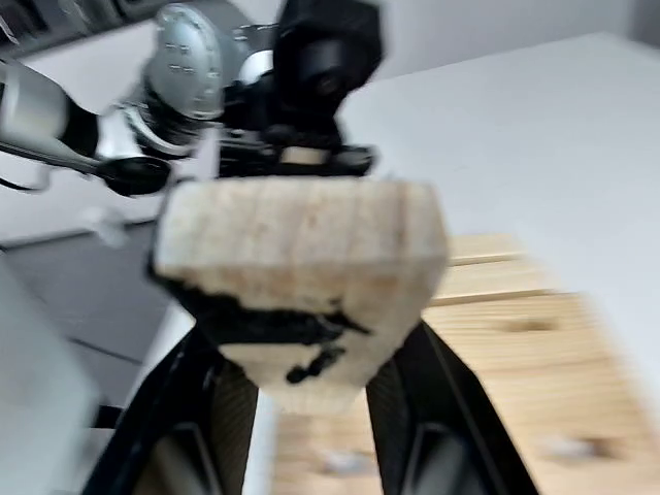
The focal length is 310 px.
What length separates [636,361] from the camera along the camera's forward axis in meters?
0.21

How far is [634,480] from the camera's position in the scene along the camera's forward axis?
0.502ft

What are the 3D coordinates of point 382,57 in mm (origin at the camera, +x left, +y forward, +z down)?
(-25, 139, -92)

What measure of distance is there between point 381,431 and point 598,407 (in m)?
0.18

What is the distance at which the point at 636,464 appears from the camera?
0.512 ft

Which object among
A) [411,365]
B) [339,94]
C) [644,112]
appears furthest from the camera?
[644,112]

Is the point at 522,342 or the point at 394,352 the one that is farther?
the point at 522,342

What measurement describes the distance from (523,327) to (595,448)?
7.8cm

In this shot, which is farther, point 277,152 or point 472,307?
point 472,307

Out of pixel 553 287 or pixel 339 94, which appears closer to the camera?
pixel 339 94

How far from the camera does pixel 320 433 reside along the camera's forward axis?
7.75 inches

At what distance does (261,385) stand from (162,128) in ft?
0.92

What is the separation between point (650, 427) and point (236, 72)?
1.081 feet

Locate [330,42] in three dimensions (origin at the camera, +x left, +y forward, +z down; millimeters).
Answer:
(-2, 126, -90)

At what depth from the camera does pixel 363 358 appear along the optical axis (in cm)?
6.2

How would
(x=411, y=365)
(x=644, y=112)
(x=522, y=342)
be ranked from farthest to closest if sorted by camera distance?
(x=644, y=112), (x=522, y=342), (x=411, y=365)

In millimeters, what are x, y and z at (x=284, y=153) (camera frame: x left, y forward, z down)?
(21, 165, -59)

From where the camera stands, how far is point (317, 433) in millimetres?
197

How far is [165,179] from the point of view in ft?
1.05

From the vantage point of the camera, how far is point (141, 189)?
31.7 centimetres

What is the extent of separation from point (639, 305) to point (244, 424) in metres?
0.30

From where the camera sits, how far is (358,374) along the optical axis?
6.8cm
